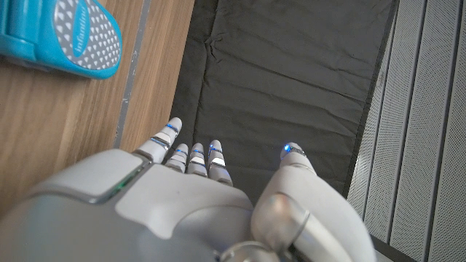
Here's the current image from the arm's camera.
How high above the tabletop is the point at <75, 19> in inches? about 1.2 inches
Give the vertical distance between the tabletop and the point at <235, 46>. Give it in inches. about 6.1 inches
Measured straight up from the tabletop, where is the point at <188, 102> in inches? about 1.2 inches
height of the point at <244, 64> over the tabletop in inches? about 8.1 inches
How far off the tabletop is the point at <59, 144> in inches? about 0.0 inches
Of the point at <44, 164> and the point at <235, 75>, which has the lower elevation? the point at <44, 164>
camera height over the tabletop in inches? about 4.7 inches
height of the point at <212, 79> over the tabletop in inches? about 3.7 inches
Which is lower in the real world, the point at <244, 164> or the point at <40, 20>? the point at <40, 20>
